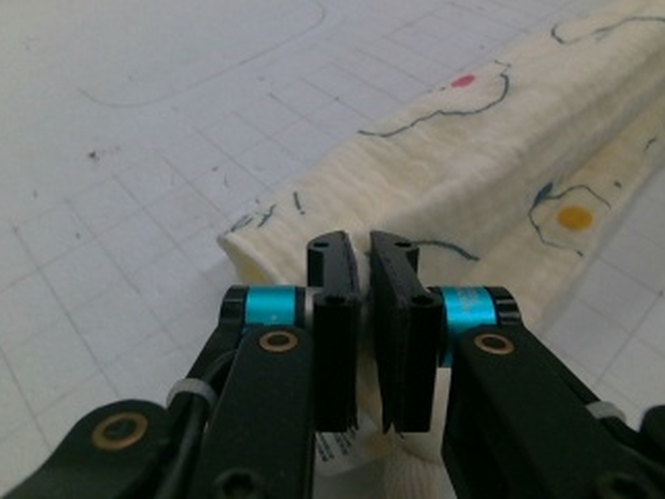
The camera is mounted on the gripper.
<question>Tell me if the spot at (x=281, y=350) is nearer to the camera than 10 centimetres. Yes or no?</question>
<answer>Yes.</answer>
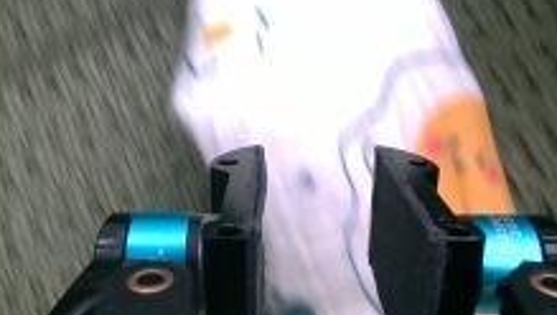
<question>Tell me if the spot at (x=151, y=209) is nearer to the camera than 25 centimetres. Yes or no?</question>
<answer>Yes.</answer>
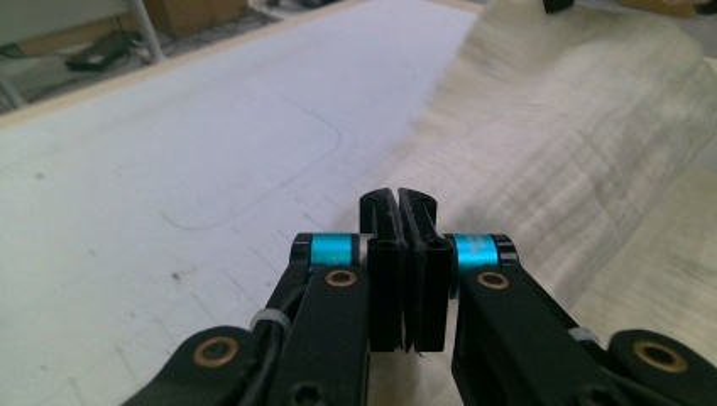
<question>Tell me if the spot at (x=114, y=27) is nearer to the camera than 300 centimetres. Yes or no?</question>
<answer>Yes.</answer>
